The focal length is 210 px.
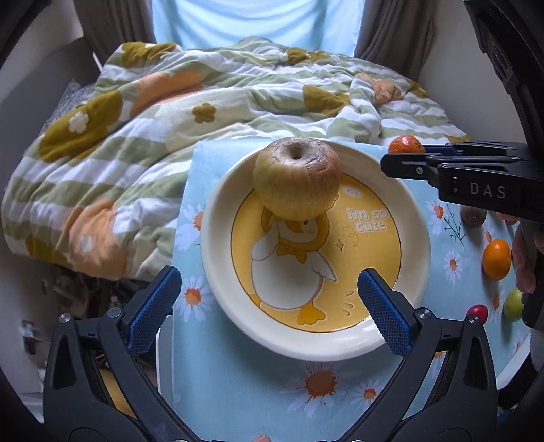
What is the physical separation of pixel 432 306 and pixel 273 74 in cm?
76.1

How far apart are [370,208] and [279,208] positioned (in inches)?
4.15

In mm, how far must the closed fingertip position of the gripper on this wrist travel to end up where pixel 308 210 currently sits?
50

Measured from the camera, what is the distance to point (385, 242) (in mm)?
181

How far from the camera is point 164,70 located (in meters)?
0.521

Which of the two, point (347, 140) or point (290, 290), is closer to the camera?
point (290, 290)

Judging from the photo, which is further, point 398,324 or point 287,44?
point 287,44

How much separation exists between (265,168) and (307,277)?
0.308ft

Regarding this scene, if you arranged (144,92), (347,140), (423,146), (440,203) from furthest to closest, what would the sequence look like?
1. (144,92)
2. (347,140)
3. (440,203)
4. (423,146)

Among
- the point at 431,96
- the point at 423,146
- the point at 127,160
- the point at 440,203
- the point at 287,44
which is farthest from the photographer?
the point at 287,44

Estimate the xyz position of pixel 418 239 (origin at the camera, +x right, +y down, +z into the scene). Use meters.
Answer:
(0.138, 0.029, 0.159)

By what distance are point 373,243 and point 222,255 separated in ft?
0.452

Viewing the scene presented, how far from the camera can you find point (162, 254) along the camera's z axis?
1.139ft

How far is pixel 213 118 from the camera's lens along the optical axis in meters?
0.530

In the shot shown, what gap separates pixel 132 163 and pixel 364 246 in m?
0.549

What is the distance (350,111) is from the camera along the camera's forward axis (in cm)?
47.3

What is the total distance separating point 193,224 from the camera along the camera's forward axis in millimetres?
192

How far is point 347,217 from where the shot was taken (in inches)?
7.67

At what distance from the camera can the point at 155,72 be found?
551mm

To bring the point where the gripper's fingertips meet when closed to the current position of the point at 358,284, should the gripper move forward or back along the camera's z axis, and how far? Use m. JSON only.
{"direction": "back", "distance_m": 0.025}

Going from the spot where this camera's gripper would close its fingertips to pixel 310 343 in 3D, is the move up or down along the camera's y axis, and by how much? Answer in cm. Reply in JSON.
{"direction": "down", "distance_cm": 6.0}

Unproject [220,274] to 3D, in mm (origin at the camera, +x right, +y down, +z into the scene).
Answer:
(-36, 48, 143)

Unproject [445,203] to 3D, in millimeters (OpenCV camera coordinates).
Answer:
(244, -6, 219)

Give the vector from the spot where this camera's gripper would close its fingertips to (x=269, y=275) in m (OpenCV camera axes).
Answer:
(-0.001, 0.021, 0.035)

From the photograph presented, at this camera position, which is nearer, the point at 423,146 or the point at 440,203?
the point at 423,146

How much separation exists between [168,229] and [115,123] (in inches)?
17.38

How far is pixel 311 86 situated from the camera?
1.884 ft
